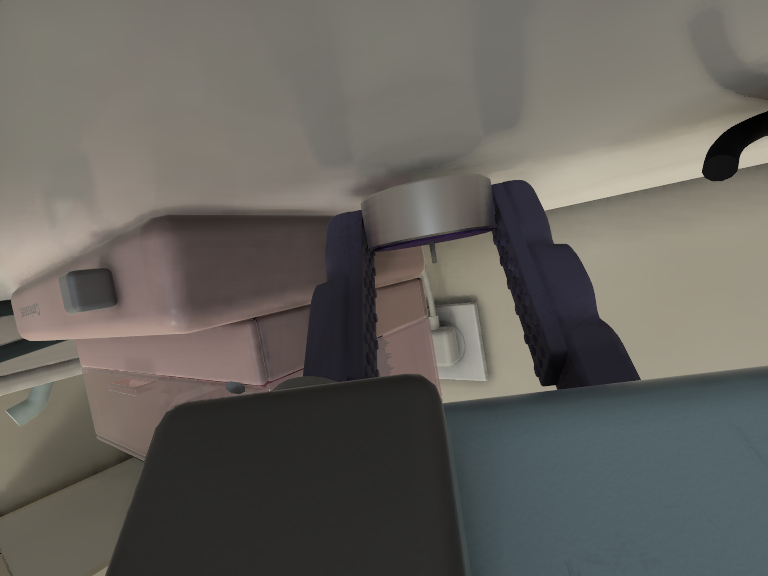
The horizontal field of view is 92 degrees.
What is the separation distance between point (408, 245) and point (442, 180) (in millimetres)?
23

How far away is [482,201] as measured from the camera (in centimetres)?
9.6

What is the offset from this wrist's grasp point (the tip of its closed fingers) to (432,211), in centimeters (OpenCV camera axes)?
(1.6, 0.0, -2.6)

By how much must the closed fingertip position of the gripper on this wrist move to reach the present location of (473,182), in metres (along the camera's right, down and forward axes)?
(0.027, -0.008, -0.022)

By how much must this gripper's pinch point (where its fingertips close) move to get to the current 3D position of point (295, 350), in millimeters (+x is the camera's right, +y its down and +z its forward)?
(-27, 41, 14)

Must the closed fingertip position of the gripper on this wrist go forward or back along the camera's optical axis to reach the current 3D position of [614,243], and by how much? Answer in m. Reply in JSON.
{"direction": "forward", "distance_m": 0.195}

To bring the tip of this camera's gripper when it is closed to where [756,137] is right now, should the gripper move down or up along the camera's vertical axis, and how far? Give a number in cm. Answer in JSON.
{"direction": "up", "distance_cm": 1.8}

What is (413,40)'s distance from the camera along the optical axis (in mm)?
42

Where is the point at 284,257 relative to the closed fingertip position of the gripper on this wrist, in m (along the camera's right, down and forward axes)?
(-0.029, 0.009, 0.008)

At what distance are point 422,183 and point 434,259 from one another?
0.086 feet

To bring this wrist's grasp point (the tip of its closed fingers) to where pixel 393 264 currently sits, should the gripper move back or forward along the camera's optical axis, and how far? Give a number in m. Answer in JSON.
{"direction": "forward", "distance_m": 0.056}

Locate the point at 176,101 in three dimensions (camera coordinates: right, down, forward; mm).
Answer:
(-26, -23, 47)

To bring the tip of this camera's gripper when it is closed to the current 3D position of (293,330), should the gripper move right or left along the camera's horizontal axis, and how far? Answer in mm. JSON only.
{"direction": "left", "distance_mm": 28}

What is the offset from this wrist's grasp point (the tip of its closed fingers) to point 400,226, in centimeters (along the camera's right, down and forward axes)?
(0.8, 0.3, -2.3)

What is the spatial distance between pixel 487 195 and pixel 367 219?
3.3cm

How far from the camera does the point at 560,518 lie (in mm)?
45

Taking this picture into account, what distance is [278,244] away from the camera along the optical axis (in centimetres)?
12.4

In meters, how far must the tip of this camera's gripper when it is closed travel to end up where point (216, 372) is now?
0.077

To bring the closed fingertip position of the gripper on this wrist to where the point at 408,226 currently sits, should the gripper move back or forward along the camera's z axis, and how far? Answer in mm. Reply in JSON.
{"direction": "back", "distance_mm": 24}

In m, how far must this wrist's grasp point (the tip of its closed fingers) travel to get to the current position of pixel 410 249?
0.071
